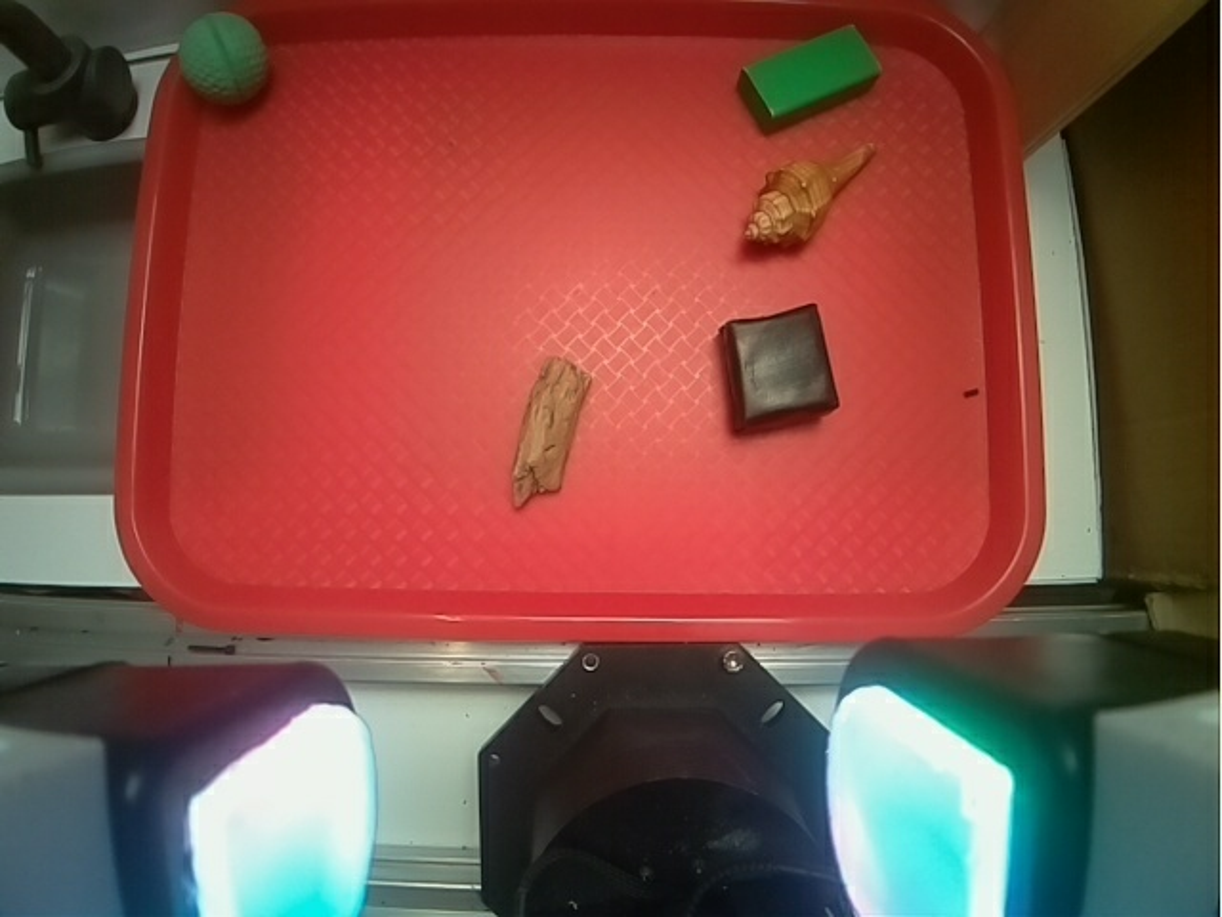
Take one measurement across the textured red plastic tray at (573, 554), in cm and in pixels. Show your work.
Actual size ≈ 39.1 cm
Edges: (128, 320), (1033, 320)
Apparent size = 1033 - 128 = 905 px
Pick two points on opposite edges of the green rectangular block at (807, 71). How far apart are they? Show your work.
Actual size ≈ 3.1 cm
Edges: (797, 46), (823, 110)
Apparent size = √((823 - 797)² + (110 - 46)²) = 69 px
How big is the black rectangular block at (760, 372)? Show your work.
Actual size ≈ 4.2 cm
Edges: (724, 380), (827, 358)
Apparent size = √((827 - 724)² + (380 - 358)²) = 105 px
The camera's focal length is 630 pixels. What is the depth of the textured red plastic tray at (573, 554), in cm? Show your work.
Distance = focal length · actual size / apparent size = 630 · 39.1 / 905 = 27.2 cm
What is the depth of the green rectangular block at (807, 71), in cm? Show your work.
Distance = focal length · actual size / apparent size = 630 · 3.1 / 69 = 28.3 cm
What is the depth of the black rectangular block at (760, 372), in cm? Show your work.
Distance = focal length · actual size / apparent size = 630 · 4.2 / 105 = 25.2 cm
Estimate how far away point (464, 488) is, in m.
0.271
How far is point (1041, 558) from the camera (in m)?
0.264
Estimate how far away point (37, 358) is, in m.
0.286
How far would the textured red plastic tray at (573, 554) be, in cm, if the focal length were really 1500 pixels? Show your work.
Distance = focal length · actual size / apparent size = 1500 · 39.1 / 905 = 64.8 cm
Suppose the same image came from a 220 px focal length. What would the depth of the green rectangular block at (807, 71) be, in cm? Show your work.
Distance = focal length · actual size / apparent size = 220 · 3.1 / 69 = 9.9 cm
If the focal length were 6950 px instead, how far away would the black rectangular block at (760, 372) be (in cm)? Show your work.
Distance = focal length · actual size / apparent size = 6950 · 4.2 / 105 = 278.0 cm
